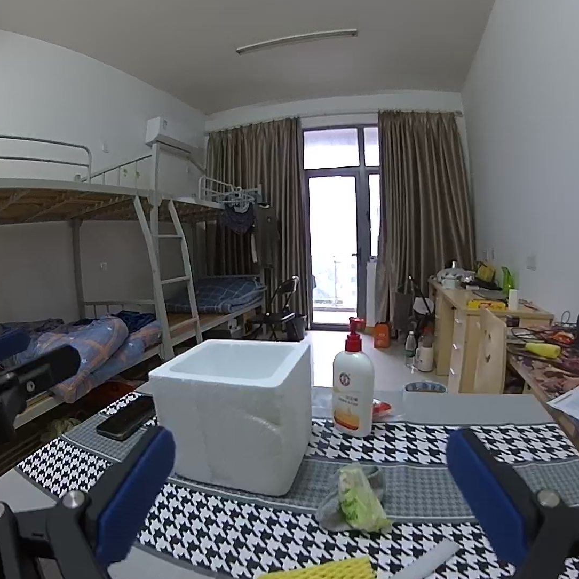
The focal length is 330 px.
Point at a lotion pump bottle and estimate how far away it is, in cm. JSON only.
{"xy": [353, 387], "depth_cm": 50.1}
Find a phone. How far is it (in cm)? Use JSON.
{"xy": [128, 418], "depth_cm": 54.8}
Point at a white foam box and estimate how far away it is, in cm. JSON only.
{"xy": [237, 409], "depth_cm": 35.7}
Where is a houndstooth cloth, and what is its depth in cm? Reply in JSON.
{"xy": [223, 525], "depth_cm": 33.1}
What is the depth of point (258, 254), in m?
3.593
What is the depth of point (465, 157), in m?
3.122
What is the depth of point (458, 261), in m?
3.378
